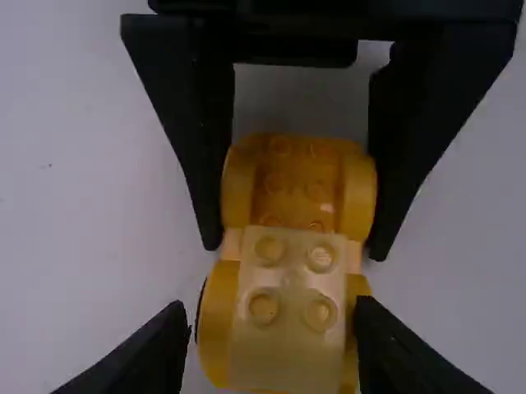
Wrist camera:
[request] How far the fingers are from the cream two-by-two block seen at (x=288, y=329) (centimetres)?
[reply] 0.7
